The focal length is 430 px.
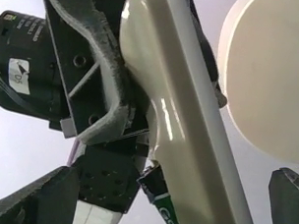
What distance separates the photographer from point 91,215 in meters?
0.371

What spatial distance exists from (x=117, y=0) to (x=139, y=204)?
24.71 inches

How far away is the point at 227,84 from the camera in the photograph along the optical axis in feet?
1.598

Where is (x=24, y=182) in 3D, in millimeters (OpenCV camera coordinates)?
(-236, 135, 837)

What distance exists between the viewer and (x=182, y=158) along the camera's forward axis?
5.02 inches

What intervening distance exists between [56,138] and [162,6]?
2.311ft

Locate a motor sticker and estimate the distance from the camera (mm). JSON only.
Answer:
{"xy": [19, 75], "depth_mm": 293}

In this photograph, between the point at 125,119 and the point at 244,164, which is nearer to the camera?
the point at 125,119

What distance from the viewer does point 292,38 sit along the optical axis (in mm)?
465

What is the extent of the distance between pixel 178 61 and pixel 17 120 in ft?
2.389

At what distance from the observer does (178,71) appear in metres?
0.128

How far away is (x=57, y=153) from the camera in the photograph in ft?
2.674

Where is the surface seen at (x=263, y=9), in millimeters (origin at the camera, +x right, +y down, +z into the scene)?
(127, -113, 462)

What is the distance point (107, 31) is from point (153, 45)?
0.036m

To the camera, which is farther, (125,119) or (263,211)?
(263,211)

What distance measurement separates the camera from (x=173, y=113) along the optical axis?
0.419ft

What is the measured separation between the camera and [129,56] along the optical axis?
0.458ft
